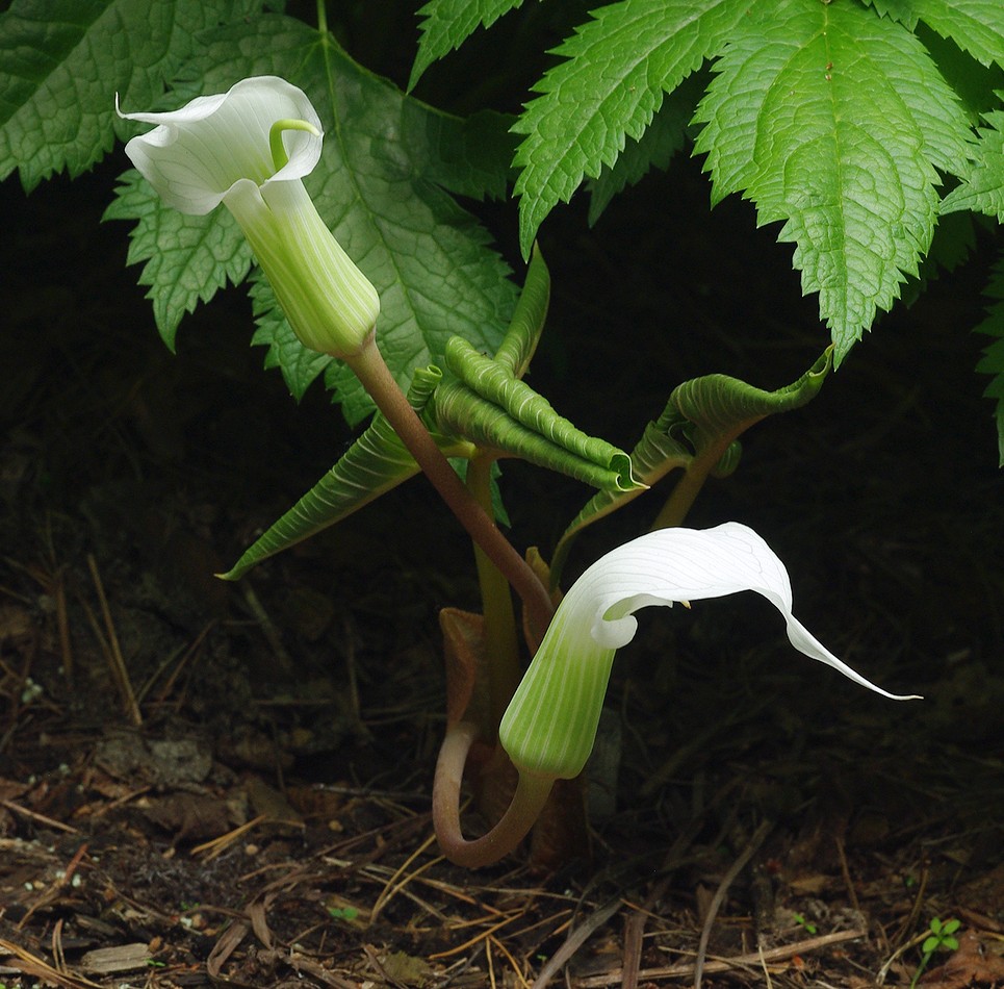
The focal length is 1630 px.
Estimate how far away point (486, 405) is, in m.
0.511
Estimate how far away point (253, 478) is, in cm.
76.3
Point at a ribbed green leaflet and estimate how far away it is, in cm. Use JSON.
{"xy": [695, 436], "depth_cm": 54.2}
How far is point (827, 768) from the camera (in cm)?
65.8
